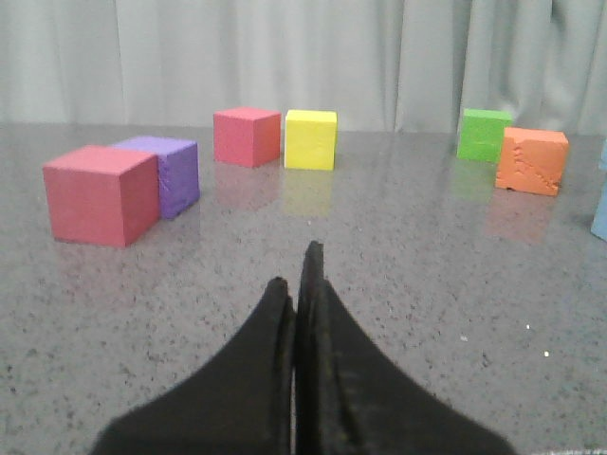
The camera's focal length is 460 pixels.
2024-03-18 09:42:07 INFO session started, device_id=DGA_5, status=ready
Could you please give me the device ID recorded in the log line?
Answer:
The device ID is DGA_5.
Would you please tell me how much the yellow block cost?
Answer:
I'm sorry, but the price of the yellow block can't be told from the photo.
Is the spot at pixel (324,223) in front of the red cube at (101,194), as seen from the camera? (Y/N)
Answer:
N
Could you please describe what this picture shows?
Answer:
Several brightly coloured blocks sit on a speckled grey surface in front of a pale curtain, with a dark gripper reaching in from the bottom.
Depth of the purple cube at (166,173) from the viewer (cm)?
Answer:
39.1
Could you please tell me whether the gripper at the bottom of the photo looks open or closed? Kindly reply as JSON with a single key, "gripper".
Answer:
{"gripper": "closed"}
